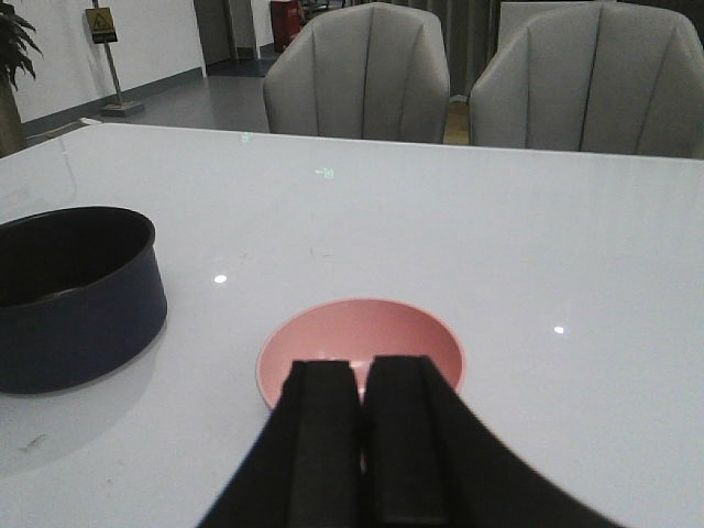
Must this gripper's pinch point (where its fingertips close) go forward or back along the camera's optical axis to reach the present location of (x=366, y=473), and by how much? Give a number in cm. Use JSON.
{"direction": "back", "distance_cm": 3.4}

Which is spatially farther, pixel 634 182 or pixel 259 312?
pixel 634 182

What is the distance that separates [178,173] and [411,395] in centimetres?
80.5

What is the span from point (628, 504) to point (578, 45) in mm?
1078

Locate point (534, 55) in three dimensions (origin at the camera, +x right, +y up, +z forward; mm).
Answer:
(396, 419, 1168)

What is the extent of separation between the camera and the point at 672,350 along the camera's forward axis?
429 mm

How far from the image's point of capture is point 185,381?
422 millimetres

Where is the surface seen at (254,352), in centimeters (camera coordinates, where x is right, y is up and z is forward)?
(-7.8, -8.3, 44.8)

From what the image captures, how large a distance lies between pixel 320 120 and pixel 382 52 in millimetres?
228

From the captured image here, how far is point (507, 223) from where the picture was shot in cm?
63.4

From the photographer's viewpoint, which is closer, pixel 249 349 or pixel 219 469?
pixel 219 469

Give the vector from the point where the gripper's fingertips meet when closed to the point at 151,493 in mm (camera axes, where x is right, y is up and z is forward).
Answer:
(-124, -116, 218)

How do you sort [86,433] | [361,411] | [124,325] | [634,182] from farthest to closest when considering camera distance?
[634,182], [124,325], [86,433], [361,411]

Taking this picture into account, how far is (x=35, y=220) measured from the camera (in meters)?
0.50

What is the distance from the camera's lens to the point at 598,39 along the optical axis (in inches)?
45.41

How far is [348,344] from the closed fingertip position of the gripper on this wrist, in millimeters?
298

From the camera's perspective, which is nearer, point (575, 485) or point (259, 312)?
point (575, 485)

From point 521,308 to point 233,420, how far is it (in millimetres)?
265

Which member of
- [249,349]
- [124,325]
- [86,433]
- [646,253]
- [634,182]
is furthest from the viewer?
[634,182]

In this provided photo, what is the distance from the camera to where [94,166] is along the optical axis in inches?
34.77

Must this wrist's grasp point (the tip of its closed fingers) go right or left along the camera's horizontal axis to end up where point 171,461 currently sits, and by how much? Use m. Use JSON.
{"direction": "left", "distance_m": 0.119}

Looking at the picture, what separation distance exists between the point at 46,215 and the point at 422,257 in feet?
1.20

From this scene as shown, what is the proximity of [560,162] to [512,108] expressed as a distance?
423mm

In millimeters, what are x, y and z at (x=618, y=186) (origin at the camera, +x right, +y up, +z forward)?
(351, 85, 710)

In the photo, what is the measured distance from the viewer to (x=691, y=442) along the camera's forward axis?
1.147ft

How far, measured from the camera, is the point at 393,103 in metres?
1.33

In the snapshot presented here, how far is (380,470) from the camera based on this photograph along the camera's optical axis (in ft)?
0.26
